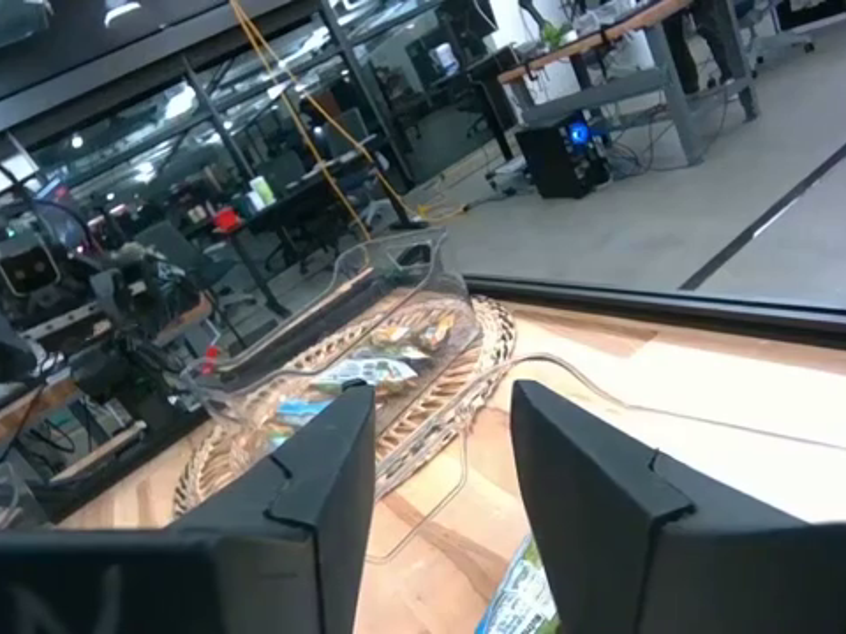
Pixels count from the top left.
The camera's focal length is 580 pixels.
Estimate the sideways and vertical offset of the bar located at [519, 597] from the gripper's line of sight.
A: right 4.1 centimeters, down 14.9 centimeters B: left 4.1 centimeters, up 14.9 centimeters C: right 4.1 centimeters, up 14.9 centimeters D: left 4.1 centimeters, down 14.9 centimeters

A

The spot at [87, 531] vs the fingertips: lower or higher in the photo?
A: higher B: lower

B

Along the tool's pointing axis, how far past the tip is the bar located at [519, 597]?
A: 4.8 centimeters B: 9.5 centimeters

B

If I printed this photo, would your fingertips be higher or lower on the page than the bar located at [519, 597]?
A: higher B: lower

A

